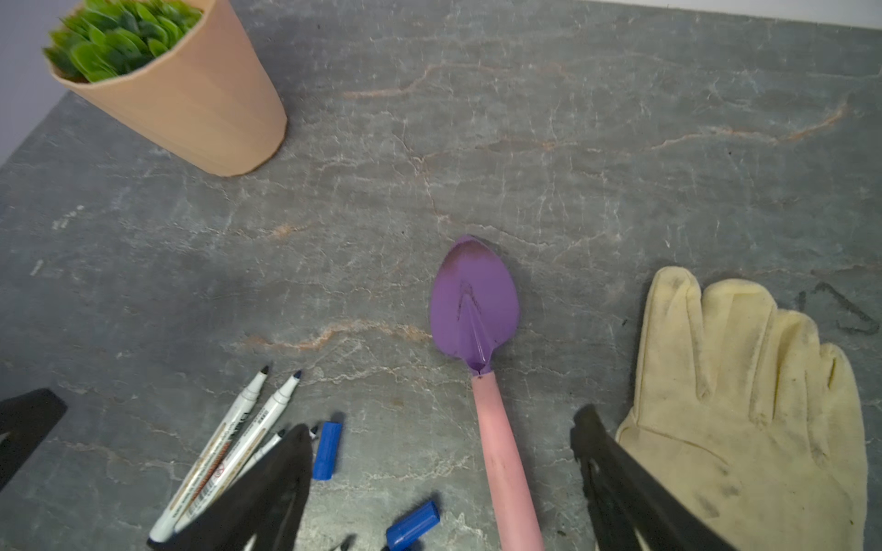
Okay so which is closer to the fingers, the white pen seen at (218, 442) or the pink handle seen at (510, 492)? Answer in JSON.
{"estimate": "pink handle"}
Please say if the blue cap seen at (326, 458) is on the left or right of the tool. Answer in JSON.
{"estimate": "left"}
How far must I push the gripper forward so the fingertips line up with the blue cap seen at (326, 458) (centimeters)? Answer in JSON.
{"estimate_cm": 7.8}
